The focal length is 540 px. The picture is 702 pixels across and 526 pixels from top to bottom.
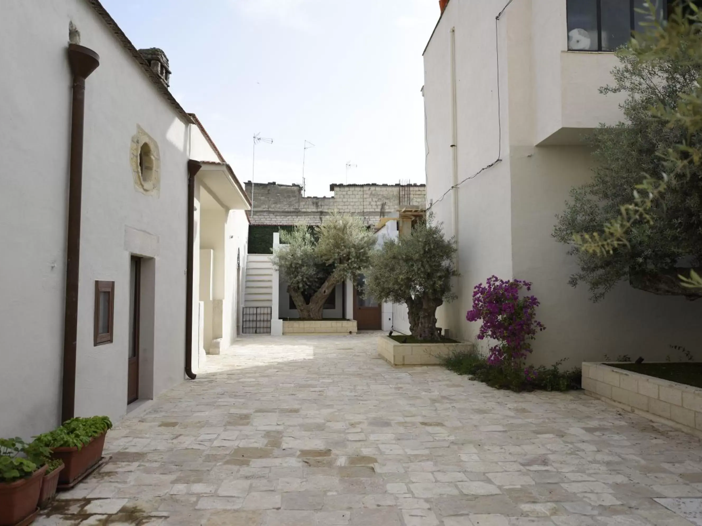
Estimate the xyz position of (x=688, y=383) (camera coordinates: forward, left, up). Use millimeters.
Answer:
(5741, -3614, -1297)

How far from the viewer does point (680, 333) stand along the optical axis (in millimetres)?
8040

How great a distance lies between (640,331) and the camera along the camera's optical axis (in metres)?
8.02

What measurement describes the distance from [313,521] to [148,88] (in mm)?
5520

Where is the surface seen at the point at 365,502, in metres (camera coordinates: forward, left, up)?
(3.63, -0.10, -1.62)

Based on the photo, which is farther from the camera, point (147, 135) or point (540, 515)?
point (147, 135)

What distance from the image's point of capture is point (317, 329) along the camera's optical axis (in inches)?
687

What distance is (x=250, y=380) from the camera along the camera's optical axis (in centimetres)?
850

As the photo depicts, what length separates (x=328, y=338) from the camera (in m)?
16.0

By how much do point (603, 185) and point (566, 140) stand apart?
5.11 feet

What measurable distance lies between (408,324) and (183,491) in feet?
38.7

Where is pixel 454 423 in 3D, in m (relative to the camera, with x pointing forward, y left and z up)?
(5.75, -1.11, -1.72)

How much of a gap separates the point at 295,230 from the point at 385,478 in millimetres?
14949

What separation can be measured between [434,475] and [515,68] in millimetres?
6405

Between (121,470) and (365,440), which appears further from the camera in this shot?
(365,440)

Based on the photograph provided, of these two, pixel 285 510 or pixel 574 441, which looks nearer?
pixel 285 510

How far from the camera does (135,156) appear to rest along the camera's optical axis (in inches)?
245

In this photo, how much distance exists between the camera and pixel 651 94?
6.07 meters

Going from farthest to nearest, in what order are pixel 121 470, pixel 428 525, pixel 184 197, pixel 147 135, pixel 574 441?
pixel 184 197
pixel 147 135
pixel 574 441
pixel 121 470
pixel 428 525

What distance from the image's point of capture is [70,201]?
14.7ft

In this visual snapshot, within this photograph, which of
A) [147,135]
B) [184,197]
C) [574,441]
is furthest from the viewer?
[184,197]

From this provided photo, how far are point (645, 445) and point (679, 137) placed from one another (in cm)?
307

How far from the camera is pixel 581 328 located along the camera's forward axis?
8.03 meters
